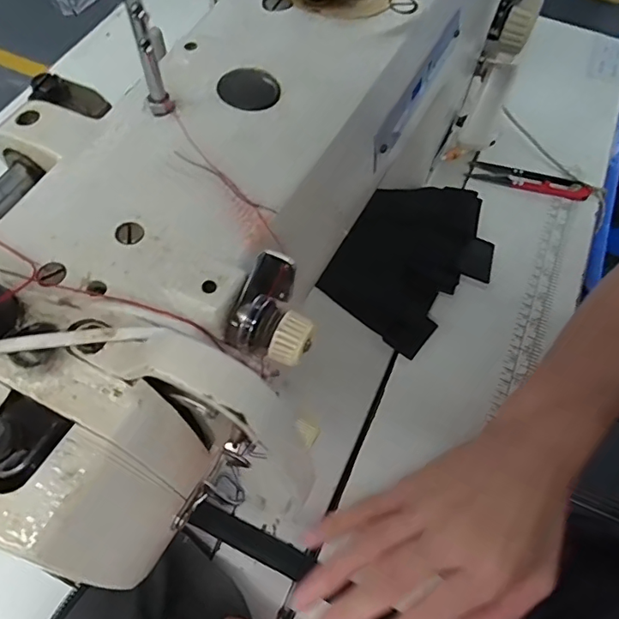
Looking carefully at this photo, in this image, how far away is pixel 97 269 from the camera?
0.434 feet

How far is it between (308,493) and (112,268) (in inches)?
9.06

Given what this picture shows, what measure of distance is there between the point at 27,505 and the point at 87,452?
15mm

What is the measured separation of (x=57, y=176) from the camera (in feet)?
0.504

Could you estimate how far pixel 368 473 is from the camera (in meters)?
0.329

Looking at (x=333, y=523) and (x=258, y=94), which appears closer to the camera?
(x=258, y=94)

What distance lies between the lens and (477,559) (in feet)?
0.808

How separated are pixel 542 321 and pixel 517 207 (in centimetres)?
11.9

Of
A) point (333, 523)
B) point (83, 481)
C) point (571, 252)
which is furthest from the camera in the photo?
point (571, 252)

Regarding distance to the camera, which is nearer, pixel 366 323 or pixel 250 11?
pixel 250 11

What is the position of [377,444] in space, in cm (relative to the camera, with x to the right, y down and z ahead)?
(4.5, 9.0, 33.7)

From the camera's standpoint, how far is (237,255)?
0.474 ft

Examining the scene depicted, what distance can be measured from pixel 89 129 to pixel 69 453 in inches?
4.14

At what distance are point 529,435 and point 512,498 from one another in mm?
36

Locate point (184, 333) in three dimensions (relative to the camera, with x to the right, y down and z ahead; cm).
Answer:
(-3.2, 0.6, 13.0)

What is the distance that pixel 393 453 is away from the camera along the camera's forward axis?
0.335m

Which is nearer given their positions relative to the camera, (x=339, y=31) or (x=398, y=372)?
(x=339, y=31)

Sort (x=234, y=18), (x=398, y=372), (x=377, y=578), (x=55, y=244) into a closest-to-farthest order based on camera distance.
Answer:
(x=55, y=244) < (x=234, y=18) < (x=377, y=578) < (x=398, y=372)

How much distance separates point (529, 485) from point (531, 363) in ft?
0.436

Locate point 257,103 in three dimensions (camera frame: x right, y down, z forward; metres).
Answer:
(-0.017, -0.068, 0.169)

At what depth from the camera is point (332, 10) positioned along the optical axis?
0.194 m

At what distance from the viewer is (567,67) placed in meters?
0.642

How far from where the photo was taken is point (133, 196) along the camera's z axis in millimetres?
144
